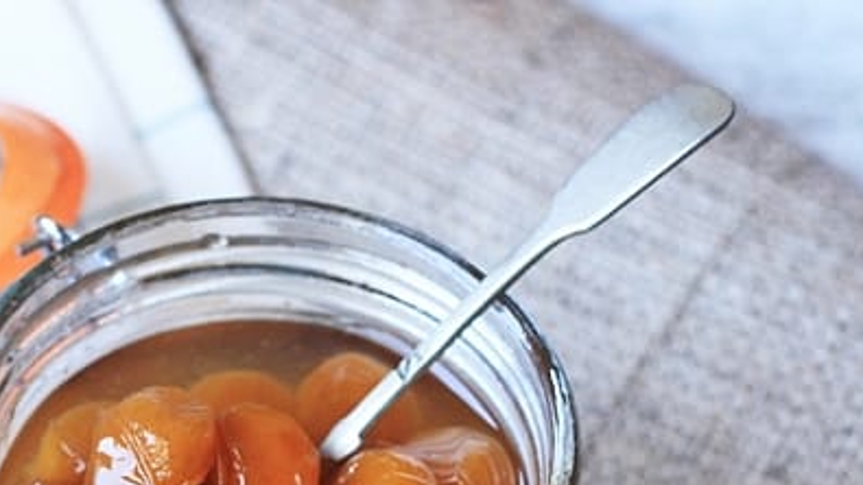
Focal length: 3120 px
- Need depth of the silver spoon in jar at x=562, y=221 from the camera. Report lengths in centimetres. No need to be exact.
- roughly 47 centimetres
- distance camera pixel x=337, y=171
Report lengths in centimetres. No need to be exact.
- roughly 59 centimetres
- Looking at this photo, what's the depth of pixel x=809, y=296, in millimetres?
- roughly 552 millimetres
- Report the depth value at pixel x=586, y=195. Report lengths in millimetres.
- roughly 469 millimetres
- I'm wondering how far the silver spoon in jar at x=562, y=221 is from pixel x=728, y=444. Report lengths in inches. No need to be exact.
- roughly 4 inches
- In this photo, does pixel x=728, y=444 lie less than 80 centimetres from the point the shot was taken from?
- yep
